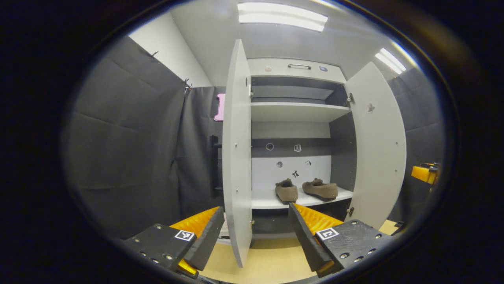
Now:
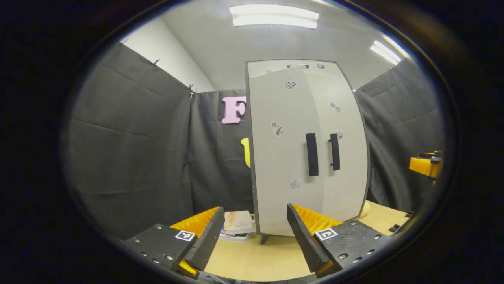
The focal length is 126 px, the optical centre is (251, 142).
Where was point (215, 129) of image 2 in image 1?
[207, 126]
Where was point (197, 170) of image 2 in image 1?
[186, 167]
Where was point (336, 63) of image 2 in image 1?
[339, 67]
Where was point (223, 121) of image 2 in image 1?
[215, 118]
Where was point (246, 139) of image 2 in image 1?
hidden
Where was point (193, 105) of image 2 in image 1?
[187, 100]
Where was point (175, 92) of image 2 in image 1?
[170, 86]
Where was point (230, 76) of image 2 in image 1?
[228, 73]
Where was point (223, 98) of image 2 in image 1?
[218, 95]
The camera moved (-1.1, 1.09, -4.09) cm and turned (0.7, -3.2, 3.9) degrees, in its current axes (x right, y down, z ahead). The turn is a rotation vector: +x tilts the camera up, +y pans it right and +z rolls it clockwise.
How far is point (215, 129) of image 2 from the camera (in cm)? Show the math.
Same point in image 1: (207, 126)
Lens distortion: small
Corrected for the turn = (207, 126) rotated by (-0.7, 3.2, -3.9) degrees = (214, 131)
Parallax in y = 131 - 129 = 2 px, too small to triangulate
Depth ~ 116.2 cm
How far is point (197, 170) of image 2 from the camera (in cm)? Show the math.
Same point in image 1: (186, 167)
Lens distortion: too large to triangulate
Depth ~ 106.6 cm
